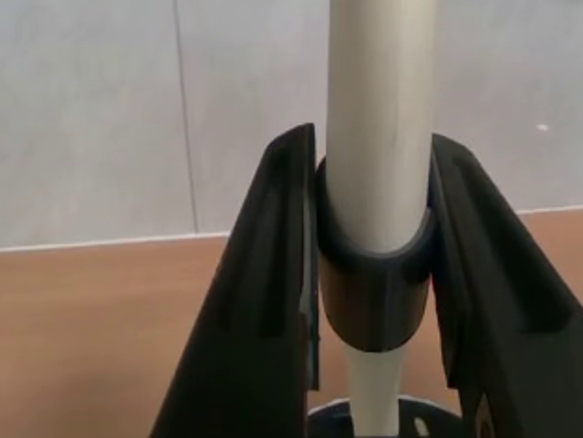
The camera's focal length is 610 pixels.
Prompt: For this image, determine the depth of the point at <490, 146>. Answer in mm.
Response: In camera coordinates, the point at <490, 146> has a depth of 802mm.

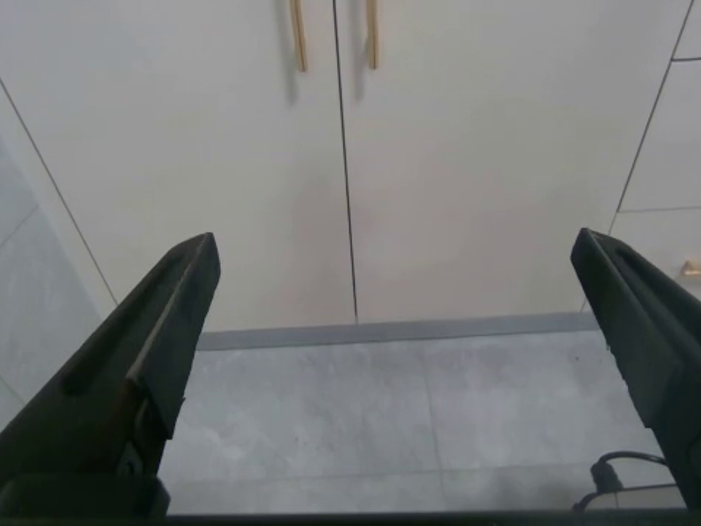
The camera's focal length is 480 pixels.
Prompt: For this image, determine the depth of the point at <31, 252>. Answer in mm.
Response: In camera coordinates, the point at <31, 252> has a depth of 679mm.

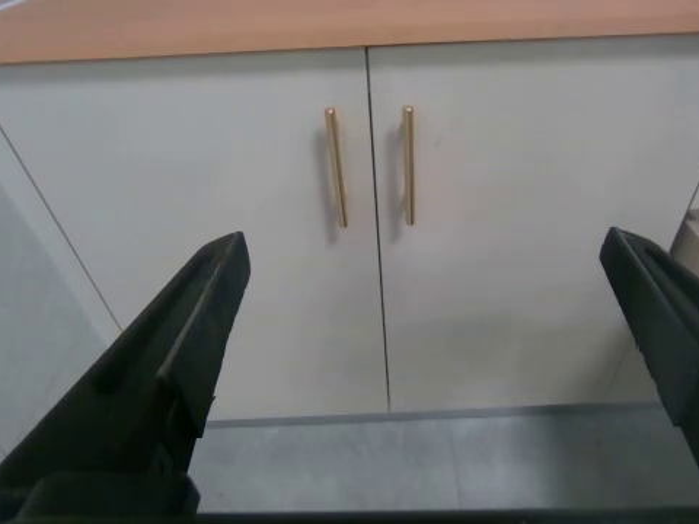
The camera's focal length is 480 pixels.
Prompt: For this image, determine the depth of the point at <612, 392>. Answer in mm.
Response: In camera coordinates, the point at <612, 392> has a depth of 859mm.

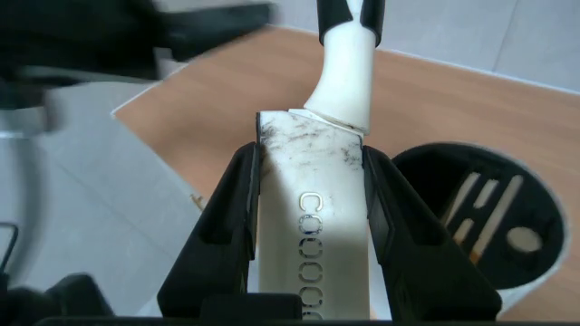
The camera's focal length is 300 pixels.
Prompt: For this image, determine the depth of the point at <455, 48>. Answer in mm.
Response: In camera coordinates, the point at <455, 48> has a depth of 666mm.

